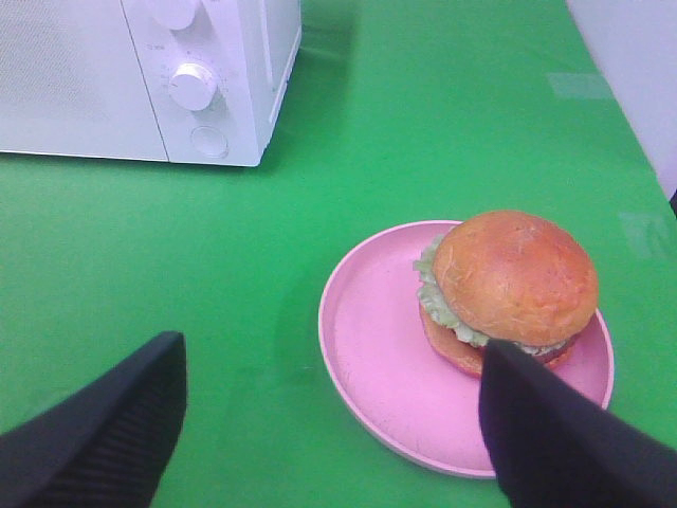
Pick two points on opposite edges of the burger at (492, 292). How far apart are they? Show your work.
Actual size: about 11.3 cm
Edges: (419, 304), (597, 277)
Apparent size = sqrt((597 - 419)^2 + (304 - 277)^2) = 180 px
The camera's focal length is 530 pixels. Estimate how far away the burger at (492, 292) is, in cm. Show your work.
Depth = focal length * actual size / apparent size = 530 * 11.3 / 180 = 33.3 cm
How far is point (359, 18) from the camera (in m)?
0.769
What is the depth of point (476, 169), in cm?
54.5
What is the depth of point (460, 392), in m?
0.377
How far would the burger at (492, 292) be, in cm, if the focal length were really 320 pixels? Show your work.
Depth = focal length * actual size / apparent size = 320 * 11.3 / 180 = 20.1 cm
